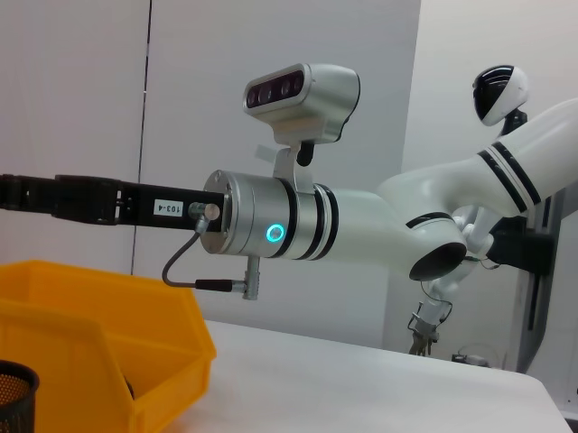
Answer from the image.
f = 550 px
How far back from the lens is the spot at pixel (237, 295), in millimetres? 837
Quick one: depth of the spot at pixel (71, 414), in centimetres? 41.4
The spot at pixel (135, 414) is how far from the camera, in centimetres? 39.2
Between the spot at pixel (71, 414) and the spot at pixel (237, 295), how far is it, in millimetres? 433
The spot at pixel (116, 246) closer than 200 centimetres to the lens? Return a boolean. True
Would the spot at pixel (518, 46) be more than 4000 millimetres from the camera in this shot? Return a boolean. False
